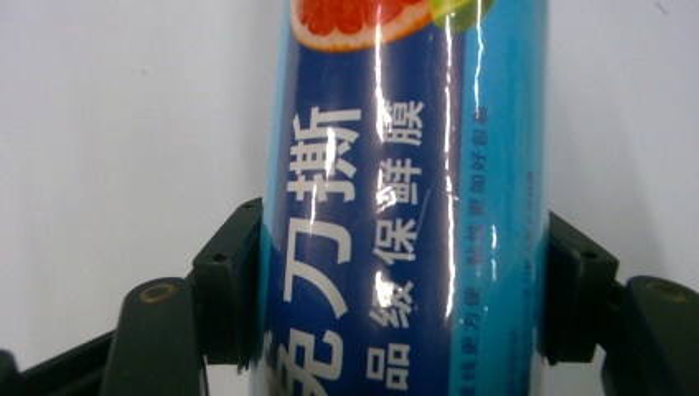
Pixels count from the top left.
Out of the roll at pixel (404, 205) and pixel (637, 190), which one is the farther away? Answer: I'd go with pixel (637, 190).
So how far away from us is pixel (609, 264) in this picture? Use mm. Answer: That's 66 mm.
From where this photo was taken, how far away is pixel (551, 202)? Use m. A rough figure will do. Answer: Looks like 0.11 m.
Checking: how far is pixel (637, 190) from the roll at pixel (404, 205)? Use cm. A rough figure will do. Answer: Roughly 9 cm.
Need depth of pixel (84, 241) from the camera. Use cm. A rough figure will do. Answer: Pixel (84, 241) sits about 12 cm away.
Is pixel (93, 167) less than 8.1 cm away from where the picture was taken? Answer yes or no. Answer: no
